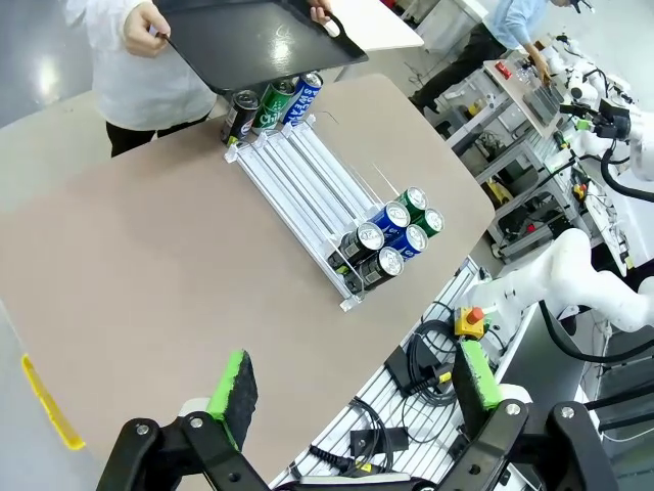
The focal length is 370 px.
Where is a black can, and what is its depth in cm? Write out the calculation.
Pixel: (382, 266)
Edge pixels: (367, 260), (382, 284)
Apparent size = √((382 - 367)² + (284 - 260)²) = 28 px
Physical size ≈ 4.9 cm
Distance = focal length · physical size / apparent size = 370 · 4.9 / 28 = 64.8 cm
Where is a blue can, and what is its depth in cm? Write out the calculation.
Pixel: (410, 244)
Edge pixels: (401, 233), (419, 253)
Apparent size = √((419 - 401)² + (253 - 233)²) = 27 px
Physical size ≈ 4.7 cm
Distance = focal length · physical size / apparent size = 370 · 4.7 / 27 = 64.4 cm
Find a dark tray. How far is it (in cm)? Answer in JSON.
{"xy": [239, 43], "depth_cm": 59.0}
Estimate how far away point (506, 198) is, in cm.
254.8
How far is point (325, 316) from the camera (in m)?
0.658
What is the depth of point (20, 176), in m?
1.216
